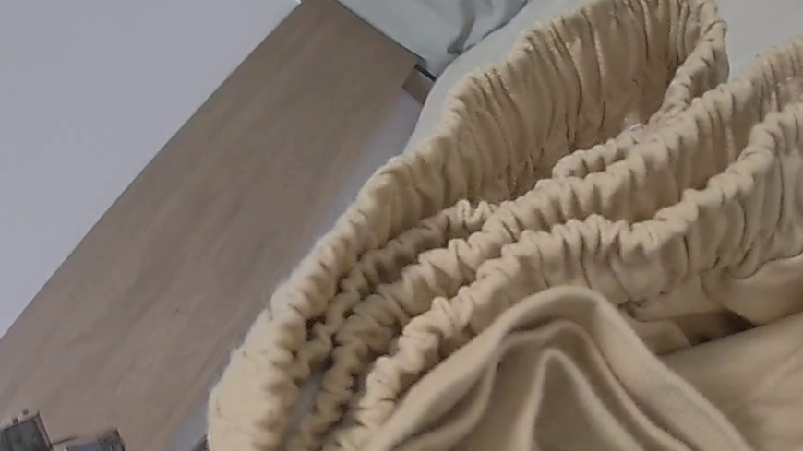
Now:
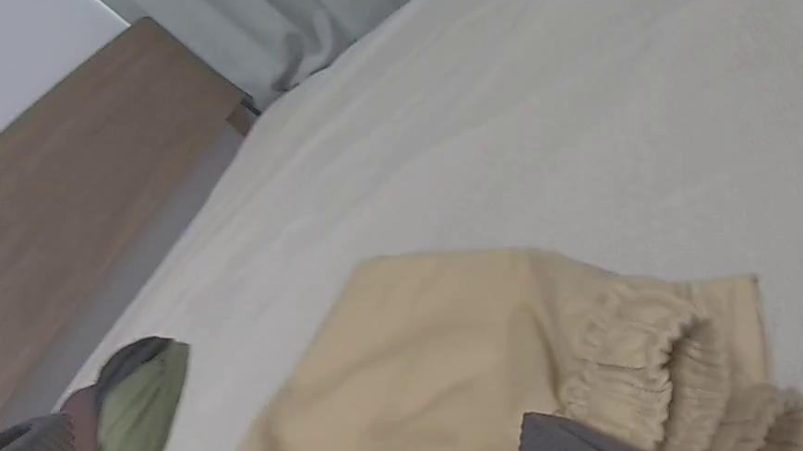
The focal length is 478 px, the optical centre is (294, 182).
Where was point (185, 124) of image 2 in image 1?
[367, 91]
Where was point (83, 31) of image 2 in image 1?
[258, 11]
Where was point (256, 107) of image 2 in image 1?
[430, 72]
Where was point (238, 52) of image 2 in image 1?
[412, 18]
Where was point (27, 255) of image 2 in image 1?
[237, 219]
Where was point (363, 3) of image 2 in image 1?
out of view
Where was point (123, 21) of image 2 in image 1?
out of view
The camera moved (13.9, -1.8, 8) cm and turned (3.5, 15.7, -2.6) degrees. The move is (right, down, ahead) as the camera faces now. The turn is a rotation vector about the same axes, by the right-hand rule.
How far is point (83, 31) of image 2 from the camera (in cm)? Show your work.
Same point in image 1: (258, 11)
Lens distortion: too large to triangulate
Estimated depth: about 128.1 cm
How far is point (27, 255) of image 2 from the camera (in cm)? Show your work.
Same point in image 1: (237, 219)
Lens distortion: too large to triangulate
Estimated depth: about 92.7 cm
